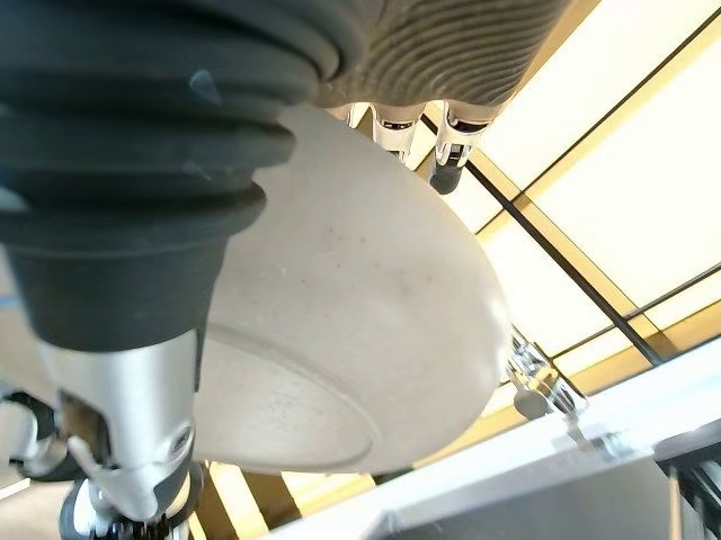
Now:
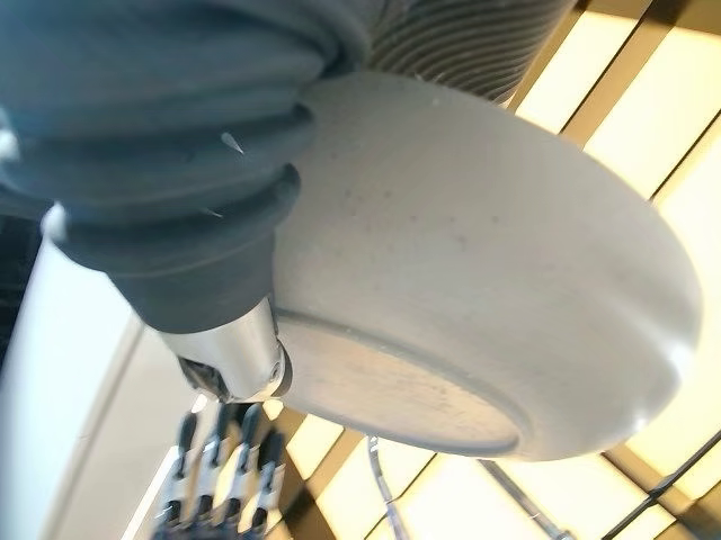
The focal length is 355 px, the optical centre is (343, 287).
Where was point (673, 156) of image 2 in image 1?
out of view
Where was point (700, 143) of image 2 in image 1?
out of view
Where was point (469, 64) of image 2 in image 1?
on the gripper
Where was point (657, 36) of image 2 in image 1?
out of view
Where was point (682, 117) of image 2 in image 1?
out of view
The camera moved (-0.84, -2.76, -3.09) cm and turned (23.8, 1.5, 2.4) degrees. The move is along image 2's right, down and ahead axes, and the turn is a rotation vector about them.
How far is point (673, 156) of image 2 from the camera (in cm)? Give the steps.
In image 1: out of view, so can't triangulate
Depth ≈ 58.1 cm
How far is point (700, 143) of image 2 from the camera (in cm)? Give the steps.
In image 1: out of view, so can't triangulate
Depth ≈ 56.0 cm
